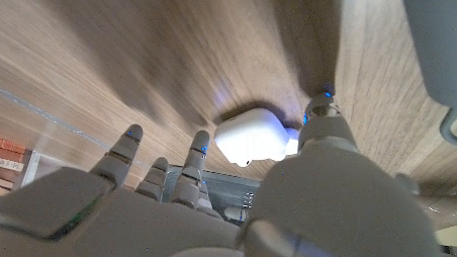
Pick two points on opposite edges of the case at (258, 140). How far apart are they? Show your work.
Actual size ≈ 3.9 cm
Opposite edges: (253, 108), (262, 159)
Size in pixels = √((262 − 253)² + (159 − 108)²) = 52 px
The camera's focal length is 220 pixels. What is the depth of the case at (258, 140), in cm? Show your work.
Depth = focal length × actual size ÷ size in pixels = 220 × 3.9 ÷ 52 = 16.5 cm
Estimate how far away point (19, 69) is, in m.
0.180
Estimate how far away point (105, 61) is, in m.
0.147
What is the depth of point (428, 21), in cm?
6.8
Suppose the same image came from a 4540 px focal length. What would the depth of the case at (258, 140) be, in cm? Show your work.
Depth = focal length × actual size ÷ size in pixels = 4540 × 3.9 ÷ 52 = 340.5 cm
